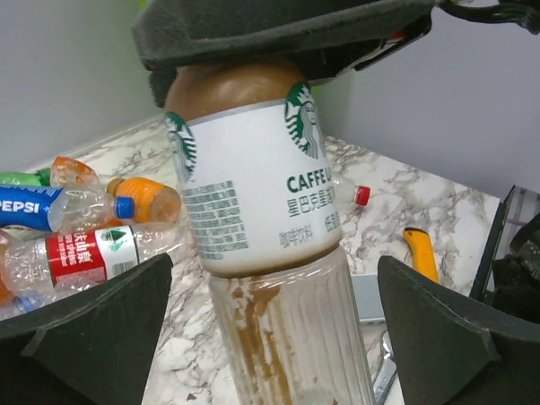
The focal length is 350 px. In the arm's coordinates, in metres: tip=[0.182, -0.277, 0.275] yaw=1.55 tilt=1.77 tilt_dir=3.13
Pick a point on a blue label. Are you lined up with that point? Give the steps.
Blue label: pixel (24, 205)
Spot straight below the gripper: (274, 263)
Gap right in the image ≈ -0.310 m
Gap up in the image ≈ 0.243 m
Image right, in the arm's axes = (cos(yaw), sin(yaw)) = (cos(1.55), sin(1.55)) = (0.021, 1.000)
Image up, in the arm's axes = (-sin(yaw), cos(yaw)) = (-1.000, 0.021)
Move = gap right · image right + gap up · image up = -0.310 · (0.021, 1.000) + 0.243 · (-1.000, 0.021) = (-0.250, -0.305) m
Target = tip + move = (0.182, -0.277) + (-0.250, -0.305) = (-0.068, -0.582) m
Distance to move = √((-0.250)² + (-0.305)²) = 0.394 m
Lined up (within 0.02 m)? 0.394 ≥ 0.02, so no
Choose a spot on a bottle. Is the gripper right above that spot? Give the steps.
Bottle: pixel (158, 202)
Spot straight below the gripper: (274, 263)
Gap right in the image ≈ -0.166 m
Gap up in the image ≈ 0.300 m
Image right, in the arm's axes = (cos(yaw), sin(yaw)) = (cos(1.55), sin(1.55)) = (0.021, 1.000)
Image up, in the arm's axes = (-sin(yaw), cos(yaw)) = (-1.000, 0.021)
Move = gap right · image right + gap up · image up = -0.166 · (0.021, 1.000) + 0.300 · (-1.000, 0.021) = (-0.303, -0.160) m
Target = tip + move = (0.182, -0.277) + (-0.303, -0.160) = (-0.121, -0.437) m
Distance to move = √((-0.303)² + (-0.160)²) = 0.343 m
Lined up (within 0.02 m)? 0.343 ≥ 0.02, so no
